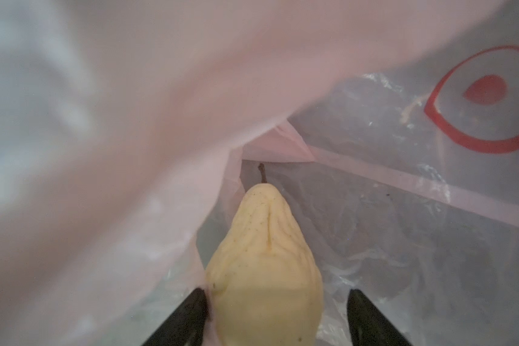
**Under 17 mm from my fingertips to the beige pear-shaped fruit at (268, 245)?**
No

